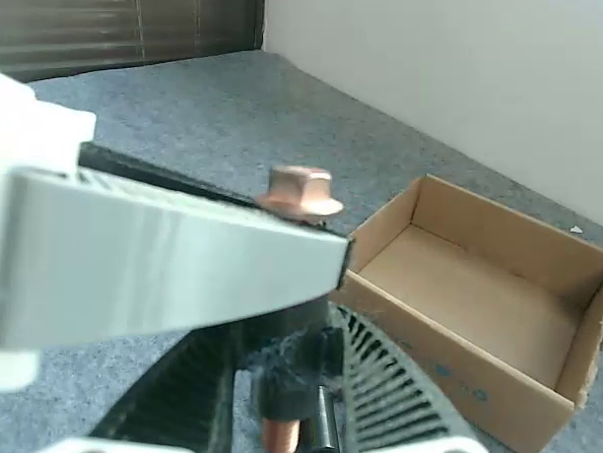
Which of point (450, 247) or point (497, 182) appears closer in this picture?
point (450, 247)

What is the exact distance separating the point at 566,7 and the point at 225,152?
34.2cm

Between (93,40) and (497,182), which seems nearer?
(497,182)

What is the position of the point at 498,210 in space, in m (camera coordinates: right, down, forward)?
(0.149, -0.012, 0.342)

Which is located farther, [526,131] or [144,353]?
[526,131]

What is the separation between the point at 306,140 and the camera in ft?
1.699

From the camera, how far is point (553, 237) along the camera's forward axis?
1.062ft

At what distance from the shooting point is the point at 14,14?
547 millimetres

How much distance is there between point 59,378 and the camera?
26.2 cm

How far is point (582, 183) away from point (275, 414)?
16.75 inches

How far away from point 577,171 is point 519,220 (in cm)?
14.3

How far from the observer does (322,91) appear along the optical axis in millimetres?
634

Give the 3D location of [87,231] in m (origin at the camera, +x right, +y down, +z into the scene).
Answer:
(-0.026, 0.001, 0.056)

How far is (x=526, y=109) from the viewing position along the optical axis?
44.5 centimetres

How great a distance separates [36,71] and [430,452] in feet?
2.204

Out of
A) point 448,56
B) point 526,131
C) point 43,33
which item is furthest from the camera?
point 43,33

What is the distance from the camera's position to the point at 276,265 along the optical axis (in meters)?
0.085

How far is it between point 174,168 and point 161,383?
1.248ft

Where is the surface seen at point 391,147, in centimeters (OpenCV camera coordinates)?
(10.3, -9.0, 52.1)

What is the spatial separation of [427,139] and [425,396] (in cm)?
49.5

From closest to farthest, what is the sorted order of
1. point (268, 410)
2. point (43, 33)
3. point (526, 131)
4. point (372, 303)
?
point (268, 410)
point (372, 303)
point (526, 131)
point (43, 33)

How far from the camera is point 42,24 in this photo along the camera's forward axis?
57.1cm

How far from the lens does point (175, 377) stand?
0.091 meters
